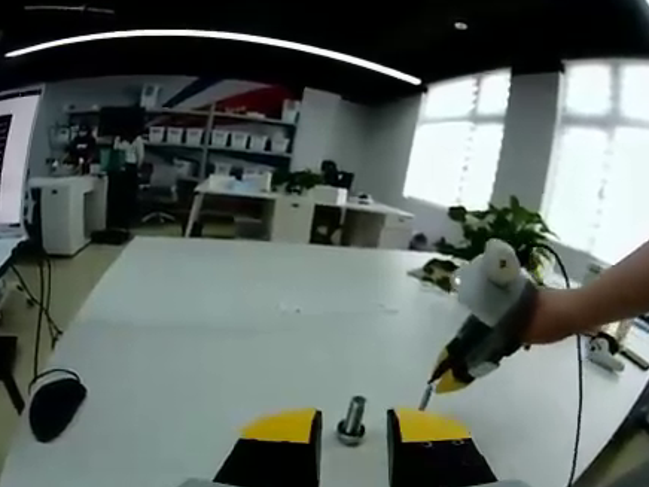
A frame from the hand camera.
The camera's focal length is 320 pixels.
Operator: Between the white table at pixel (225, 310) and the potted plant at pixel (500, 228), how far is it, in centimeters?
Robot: Approx. 91.0 centimeters.
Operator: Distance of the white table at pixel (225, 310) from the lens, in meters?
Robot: Approx. 0.635 meters.
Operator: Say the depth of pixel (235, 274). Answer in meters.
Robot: Approx. 0.855 meters.
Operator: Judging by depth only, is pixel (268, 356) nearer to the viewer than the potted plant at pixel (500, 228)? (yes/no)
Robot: Yes.
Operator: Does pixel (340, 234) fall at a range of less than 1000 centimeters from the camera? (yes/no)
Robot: Yes.
